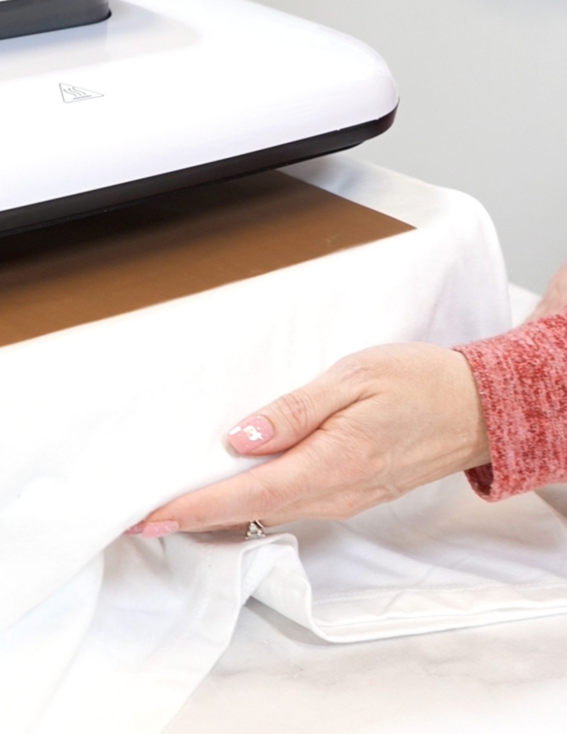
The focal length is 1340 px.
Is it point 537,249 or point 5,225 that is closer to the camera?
point 5,225

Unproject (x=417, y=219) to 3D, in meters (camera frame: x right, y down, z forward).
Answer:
(0.08, -0.09, 0.82)

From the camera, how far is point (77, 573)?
663 millimetres

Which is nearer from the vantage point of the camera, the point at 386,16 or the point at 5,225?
the point at 5,225

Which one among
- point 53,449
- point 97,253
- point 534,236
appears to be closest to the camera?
point 53,449

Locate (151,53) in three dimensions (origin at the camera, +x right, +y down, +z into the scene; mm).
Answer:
(-75, -180, 762)

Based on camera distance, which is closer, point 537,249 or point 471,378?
point 471,378

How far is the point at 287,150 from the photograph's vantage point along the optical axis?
2.52 ft

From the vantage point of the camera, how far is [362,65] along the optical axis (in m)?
0.80

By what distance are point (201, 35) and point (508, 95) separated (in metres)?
1.37

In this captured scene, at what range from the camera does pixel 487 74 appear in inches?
83.6

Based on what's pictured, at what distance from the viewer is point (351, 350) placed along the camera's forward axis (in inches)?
30.1

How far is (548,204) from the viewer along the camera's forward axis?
2.10 m

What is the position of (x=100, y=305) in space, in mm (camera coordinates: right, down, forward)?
(-93, -31, 677)

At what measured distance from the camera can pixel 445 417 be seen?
2.42ft

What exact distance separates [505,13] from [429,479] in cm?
146

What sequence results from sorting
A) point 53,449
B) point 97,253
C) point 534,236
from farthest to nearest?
1. point 534,236
2. point 97,253
3. point 53,449

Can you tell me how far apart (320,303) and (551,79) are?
1.41 m

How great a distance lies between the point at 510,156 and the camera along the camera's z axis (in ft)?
7.00

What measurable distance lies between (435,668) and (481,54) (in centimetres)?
156

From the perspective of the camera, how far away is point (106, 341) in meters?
0.64

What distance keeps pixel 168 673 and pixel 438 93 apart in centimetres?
167

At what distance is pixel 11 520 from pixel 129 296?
14 centimetres
